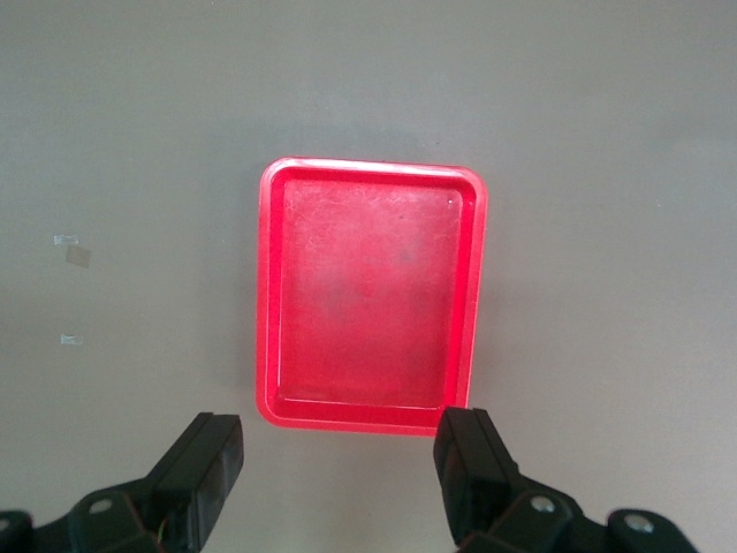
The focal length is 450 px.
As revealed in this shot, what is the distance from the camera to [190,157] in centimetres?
54.5

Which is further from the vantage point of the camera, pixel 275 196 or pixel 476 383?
pixel 476 383

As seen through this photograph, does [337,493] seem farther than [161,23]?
Yes

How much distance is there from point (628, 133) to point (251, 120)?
0.45 meters

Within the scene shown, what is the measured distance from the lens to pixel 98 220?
55.9 cm

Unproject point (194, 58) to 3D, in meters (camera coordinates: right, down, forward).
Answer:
(-0.212, -0.263, 0.527)

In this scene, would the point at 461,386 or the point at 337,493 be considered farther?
the point at 337,493

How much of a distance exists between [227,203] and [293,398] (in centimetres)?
26.5

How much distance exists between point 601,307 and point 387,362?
28.3 centimetres

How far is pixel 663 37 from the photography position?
0.52 metres

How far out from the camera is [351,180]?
0.54 metres

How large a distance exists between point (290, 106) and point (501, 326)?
378mm

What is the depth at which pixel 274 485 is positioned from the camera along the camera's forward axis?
611mm

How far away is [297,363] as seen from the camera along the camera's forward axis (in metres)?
0.58

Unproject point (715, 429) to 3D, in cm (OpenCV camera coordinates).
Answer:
(45.8, 20.1, 58.8)

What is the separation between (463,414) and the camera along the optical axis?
0.18 metres

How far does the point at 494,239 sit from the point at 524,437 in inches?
10.62

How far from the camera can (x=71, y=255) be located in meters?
0.57

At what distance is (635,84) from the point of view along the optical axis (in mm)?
523

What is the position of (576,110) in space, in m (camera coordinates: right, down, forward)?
(0.245, -0.201, 0.529)

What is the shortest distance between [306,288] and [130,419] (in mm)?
305
